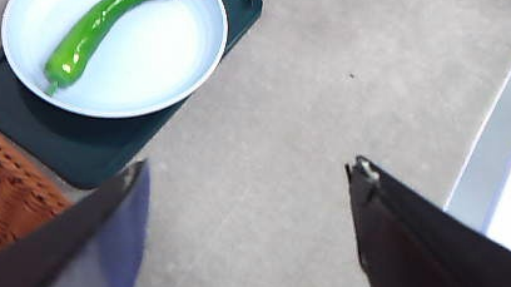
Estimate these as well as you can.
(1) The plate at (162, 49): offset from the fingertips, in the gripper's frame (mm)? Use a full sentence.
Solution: Go 84 mm to the left, 106 mm down and 394 mm forward.
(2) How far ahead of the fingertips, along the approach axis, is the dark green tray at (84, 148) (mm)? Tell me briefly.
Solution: The dark green tray is 301 mm ahead.
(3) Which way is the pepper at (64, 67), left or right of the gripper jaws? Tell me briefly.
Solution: Easy: left.
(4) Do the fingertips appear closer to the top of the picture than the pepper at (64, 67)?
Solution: No.
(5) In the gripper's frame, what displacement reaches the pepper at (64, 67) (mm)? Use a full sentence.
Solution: It's 161 mm to the left, 104 mm down and 344 mm forward.
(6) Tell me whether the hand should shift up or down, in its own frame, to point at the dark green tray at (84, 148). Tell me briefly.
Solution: Go down.
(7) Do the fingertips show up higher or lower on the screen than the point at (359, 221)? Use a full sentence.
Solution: In the picture, the fingertips appear higher than the point at (359, 221).
